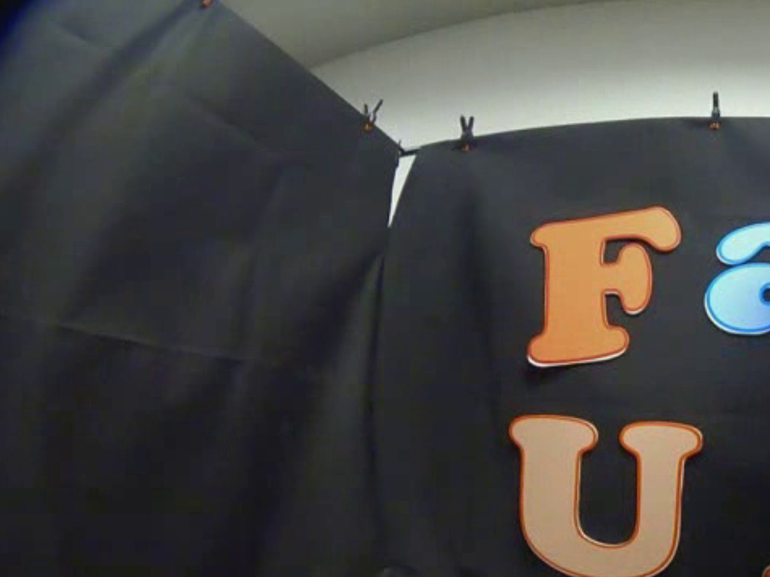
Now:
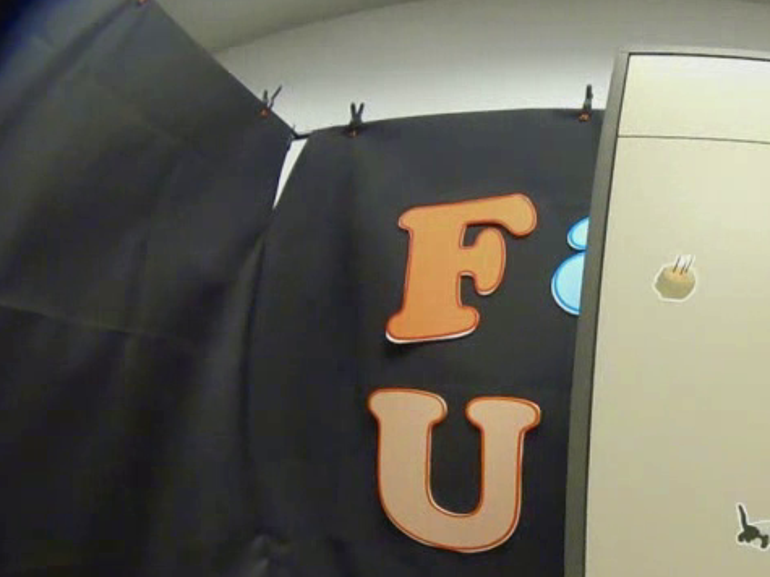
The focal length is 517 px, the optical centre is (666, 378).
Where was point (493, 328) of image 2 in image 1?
[644, 349]
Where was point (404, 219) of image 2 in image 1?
[536, 236]
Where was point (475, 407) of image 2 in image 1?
[630, 433]
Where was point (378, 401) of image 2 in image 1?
[521, 428]
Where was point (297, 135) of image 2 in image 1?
[404, 150]
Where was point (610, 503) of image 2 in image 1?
out of view
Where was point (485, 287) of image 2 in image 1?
[633, 306]
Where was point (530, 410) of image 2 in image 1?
[692, 436]
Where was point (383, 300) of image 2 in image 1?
[520, 321]
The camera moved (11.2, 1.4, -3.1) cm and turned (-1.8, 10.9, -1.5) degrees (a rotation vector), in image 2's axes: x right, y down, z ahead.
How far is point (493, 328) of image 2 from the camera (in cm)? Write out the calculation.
Same point in image 1: (644, 349)
Lens distortion: too large to triangulate
Depth by eye ≈ 89.5 cm
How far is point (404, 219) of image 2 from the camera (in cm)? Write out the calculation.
Same point in image 1: (536, 236)
Lens distortion: too large to triangulate
Depth by eye ≈ 89.7 cm
